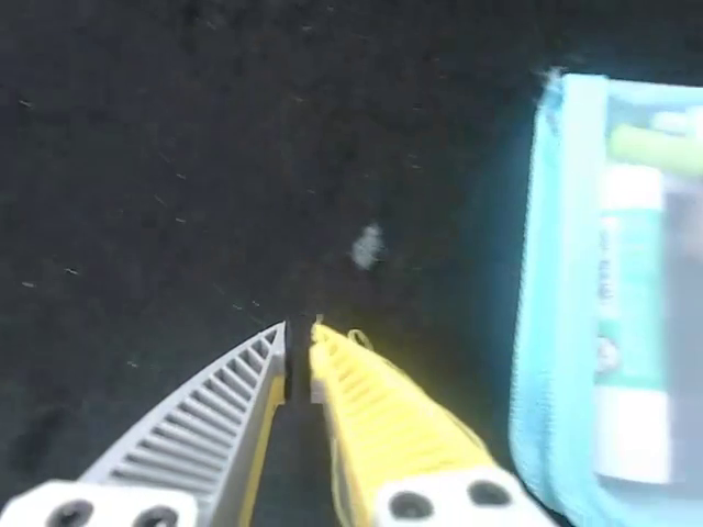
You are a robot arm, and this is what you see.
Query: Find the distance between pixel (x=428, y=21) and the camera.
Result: About 192mm from the camera.
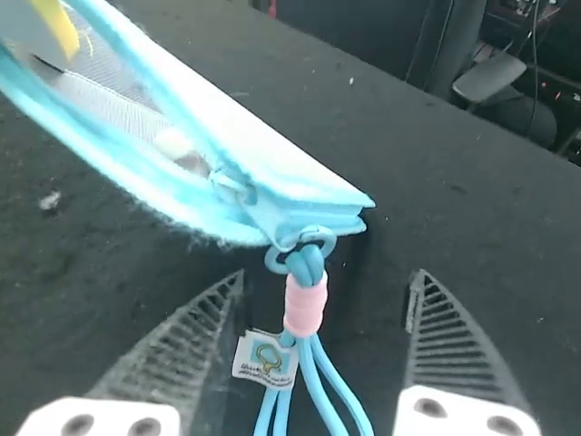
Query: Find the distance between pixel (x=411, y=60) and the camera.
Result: About 621mm from the camera.
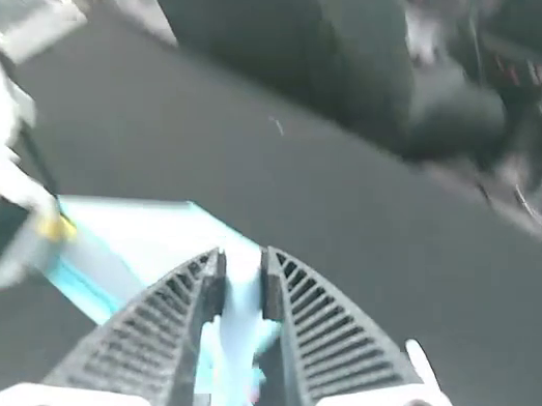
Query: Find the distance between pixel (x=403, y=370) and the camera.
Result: About 84mm from the camera.
